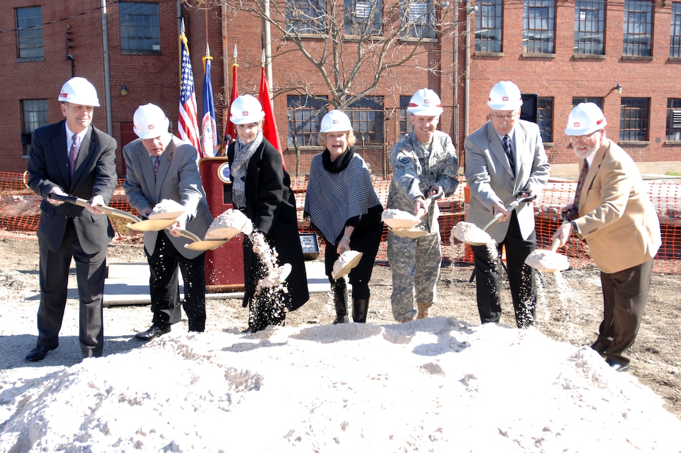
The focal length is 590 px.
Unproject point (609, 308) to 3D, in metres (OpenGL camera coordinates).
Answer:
(1.77, -0.54, -3.90)

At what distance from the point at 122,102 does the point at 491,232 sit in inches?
750

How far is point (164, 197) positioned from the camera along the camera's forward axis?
4309 millimetres

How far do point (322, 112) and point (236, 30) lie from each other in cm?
360

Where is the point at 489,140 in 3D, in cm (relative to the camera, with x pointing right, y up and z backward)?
(104, 60, -414)

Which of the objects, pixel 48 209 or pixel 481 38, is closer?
pixel 48 209

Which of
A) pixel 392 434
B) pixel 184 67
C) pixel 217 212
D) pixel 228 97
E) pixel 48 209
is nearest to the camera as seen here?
pixel 392 434

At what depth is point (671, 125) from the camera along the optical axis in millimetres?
23656

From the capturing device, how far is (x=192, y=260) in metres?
4.37

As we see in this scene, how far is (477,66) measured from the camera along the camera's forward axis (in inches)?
808

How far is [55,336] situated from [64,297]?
303 mm

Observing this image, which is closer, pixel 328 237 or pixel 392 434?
pixel 392 434

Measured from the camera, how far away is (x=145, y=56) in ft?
68.0

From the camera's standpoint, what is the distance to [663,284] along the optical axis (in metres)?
6.69

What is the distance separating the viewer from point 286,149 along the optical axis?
19.2 metres

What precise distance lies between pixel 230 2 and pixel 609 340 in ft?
52.9

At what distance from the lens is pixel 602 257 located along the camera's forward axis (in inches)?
148

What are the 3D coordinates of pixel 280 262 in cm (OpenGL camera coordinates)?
(-44, -26, -427)

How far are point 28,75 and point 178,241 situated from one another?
21125mm

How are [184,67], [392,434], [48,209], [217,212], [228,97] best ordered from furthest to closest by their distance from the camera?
[228,97] → [184,67] → [217,212] → [48,209] → [392,434]

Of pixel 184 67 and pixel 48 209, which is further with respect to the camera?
pixel 184 67

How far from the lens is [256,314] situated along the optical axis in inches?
170

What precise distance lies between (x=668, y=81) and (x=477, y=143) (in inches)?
915
